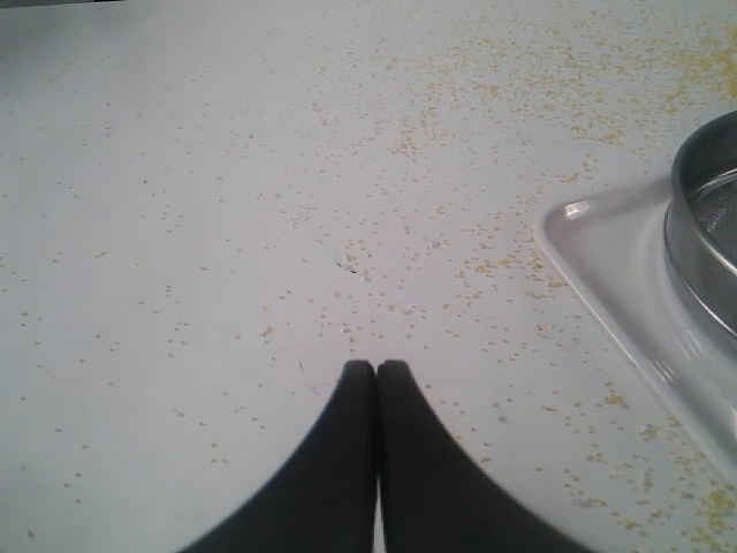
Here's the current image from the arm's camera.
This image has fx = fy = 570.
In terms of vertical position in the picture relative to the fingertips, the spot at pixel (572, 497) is further down.
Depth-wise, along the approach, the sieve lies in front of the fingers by 14.7 cm.
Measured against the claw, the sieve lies right.
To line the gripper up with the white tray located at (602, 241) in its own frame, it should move 13.4 cm to the right and 3.8 cm down.
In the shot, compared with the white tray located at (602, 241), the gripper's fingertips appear lower.
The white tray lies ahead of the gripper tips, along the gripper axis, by 20.9 cm.
